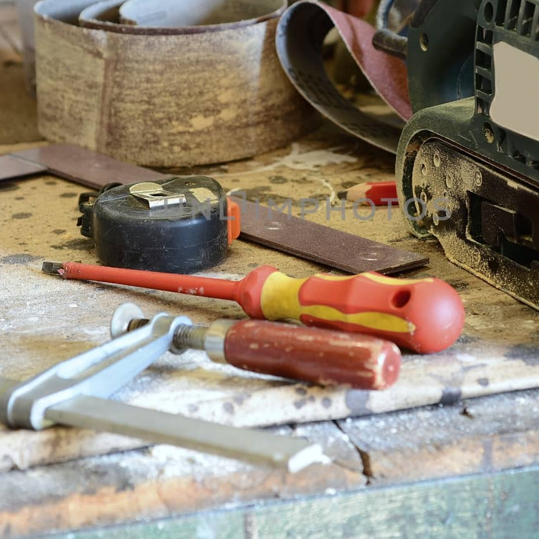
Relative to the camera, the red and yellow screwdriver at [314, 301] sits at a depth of 0.627 m.
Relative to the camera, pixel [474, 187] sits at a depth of 0.686 m.
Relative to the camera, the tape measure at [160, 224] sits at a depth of 0.700 m.
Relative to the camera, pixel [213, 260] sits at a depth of 0.720 m.
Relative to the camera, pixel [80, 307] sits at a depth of 0.681 m.
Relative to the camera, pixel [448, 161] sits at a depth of 0.702 m.
